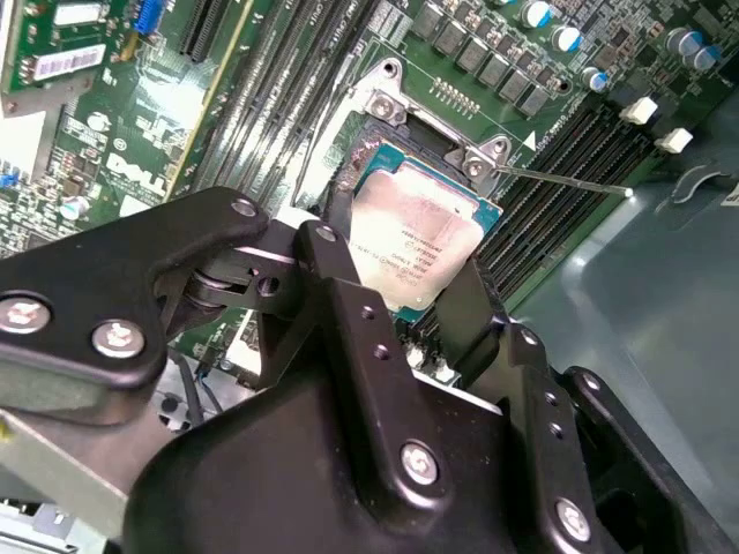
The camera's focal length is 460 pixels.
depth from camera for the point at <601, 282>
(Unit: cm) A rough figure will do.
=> 20 centimetres
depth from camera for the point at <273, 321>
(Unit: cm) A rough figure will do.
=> 11 centimetres
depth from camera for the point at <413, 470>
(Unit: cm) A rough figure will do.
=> 6 centimetres
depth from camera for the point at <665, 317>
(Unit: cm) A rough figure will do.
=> 17 centimetres
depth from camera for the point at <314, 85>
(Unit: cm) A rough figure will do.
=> 18 centimetres
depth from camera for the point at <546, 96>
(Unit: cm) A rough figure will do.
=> 18 centimetres
